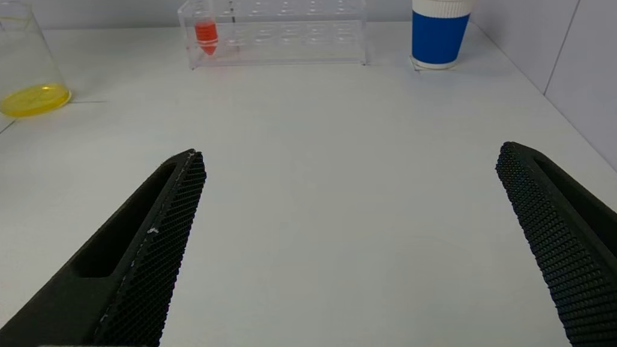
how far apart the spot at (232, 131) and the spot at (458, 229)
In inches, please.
Around 9.4 in.

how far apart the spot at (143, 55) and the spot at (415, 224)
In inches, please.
Around 18.7 in.

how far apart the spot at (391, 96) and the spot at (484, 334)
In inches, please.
Around 11.5 in.

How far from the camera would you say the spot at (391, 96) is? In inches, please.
Around 17.7 in.

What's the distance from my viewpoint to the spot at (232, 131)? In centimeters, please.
Around 40.4 cm.

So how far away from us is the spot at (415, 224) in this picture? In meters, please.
Around 0.292 m.

